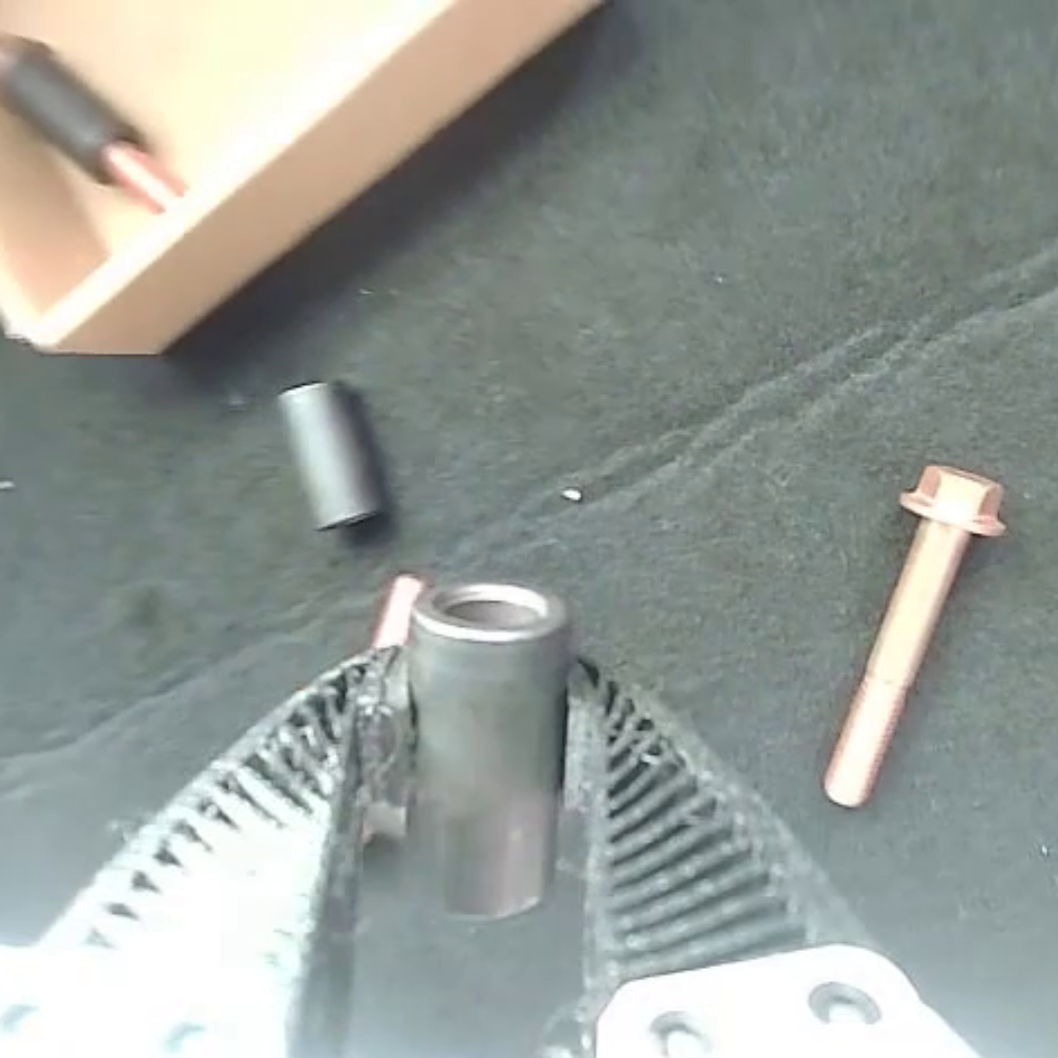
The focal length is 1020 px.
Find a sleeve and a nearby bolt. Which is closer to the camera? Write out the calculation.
Sleeve: pixel (489, 774), depth ≈ 11.9 cm
Nearby bolt: pixel (911, 630), depth ≈ 21.4 cm
Comparison: 11.9 < 21.4
Answer: sleeve
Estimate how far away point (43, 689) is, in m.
0.311
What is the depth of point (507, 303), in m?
0.248
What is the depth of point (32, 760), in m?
0.315
